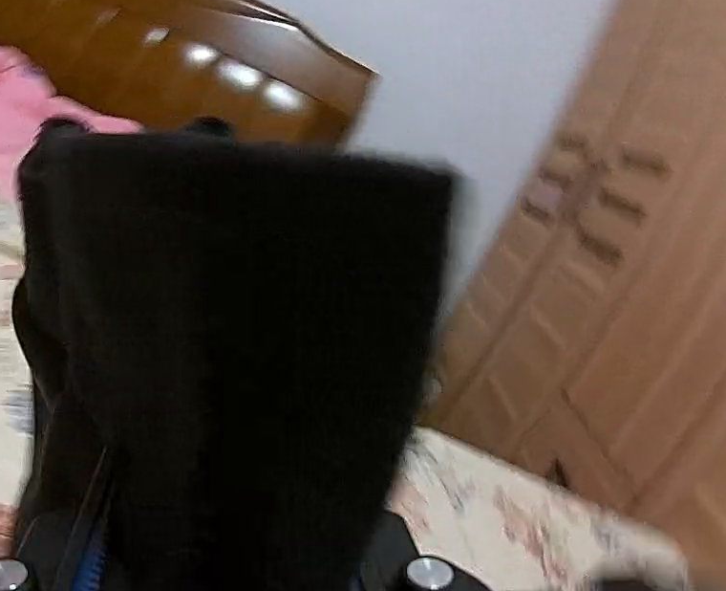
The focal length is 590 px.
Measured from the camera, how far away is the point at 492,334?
169.8 centimetres

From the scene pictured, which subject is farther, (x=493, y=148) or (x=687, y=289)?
(x=493, y=148)

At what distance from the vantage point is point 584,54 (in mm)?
1849

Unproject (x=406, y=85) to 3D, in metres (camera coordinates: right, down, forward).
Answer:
(0.162, -0.667, 1.818)

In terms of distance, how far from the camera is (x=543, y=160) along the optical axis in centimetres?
187.5

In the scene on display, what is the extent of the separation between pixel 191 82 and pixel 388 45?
0.64m

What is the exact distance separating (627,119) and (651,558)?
1192 mm

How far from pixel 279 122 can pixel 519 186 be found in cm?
83.8

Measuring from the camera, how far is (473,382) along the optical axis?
1667 millimetres

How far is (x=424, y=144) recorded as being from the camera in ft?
6.17

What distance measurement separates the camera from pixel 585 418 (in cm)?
116.5

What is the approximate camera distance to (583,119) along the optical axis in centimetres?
171.7

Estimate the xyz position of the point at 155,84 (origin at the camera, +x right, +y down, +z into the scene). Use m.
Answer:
(-0.578, -0.623, 1.563)

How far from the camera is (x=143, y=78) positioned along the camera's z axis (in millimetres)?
1553

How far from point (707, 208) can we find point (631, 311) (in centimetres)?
27.5

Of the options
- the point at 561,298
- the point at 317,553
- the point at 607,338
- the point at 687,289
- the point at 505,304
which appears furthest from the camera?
the point at 505,304

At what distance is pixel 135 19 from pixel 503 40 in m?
1.17

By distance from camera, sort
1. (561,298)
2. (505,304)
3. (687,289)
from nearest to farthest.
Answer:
(687,289)
(561,298)
(505,304)

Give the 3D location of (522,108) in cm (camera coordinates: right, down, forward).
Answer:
(55.8, -61.7, 187.7)

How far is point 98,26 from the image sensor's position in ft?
4.94

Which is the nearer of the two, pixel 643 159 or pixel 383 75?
pixel 643 159

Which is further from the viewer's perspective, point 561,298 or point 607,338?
point 561,298

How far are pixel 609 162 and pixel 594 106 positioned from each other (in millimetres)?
300
